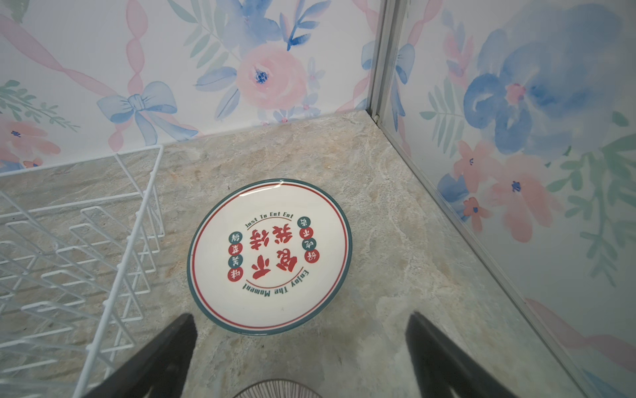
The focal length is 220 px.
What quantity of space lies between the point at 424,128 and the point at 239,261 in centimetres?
38.0

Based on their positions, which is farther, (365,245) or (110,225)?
(110,225)

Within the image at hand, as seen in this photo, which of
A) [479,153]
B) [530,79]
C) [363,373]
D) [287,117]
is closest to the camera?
[363,373]

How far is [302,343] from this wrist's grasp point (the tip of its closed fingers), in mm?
161

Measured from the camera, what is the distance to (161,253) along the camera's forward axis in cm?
31.0

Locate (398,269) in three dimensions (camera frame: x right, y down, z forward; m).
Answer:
(0.117, 0.080, 0.268)

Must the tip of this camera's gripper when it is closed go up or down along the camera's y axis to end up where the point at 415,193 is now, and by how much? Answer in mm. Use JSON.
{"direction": "up", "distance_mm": 58}

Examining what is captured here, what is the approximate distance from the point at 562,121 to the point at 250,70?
18.00 inches

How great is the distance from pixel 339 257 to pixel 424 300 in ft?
0.33

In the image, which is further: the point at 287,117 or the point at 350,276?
the point at 287,117

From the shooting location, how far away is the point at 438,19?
33.3 cm

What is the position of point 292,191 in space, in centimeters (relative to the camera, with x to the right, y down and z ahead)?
(-1.4, -1.1, 33.4)

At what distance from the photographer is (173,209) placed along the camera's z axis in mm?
360

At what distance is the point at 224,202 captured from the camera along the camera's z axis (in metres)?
0.32

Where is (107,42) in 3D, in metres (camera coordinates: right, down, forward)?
(-0.326, -0.248, 0.376)

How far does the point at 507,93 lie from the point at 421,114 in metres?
0.15

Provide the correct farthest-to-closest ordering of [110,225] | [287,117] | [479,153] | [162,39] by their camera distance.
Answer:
[287,117], [162,39], [110,225], [479,153]

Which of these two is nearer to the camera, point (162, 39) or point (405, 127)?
point (162, 39)

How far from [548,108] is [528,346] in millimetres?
219

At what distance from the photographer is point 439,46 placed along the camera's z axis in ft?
1.11

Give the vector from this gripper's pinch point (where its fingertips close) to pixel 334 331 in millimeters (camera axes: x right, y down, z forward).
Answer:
(36, 79, 139)

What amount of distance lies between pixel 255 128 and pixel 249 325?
390 mm

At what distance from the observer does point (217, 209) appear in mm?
316

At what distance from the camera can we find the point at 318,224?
0.30 meters

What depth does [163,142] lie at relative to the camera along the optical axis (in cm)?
50.7

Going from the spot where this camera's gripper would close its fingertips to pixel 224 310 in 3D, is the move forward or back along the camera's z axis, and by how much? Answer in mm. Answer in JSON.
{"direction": "forward", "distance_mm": 138}

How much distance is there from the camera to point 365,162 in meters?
0.40
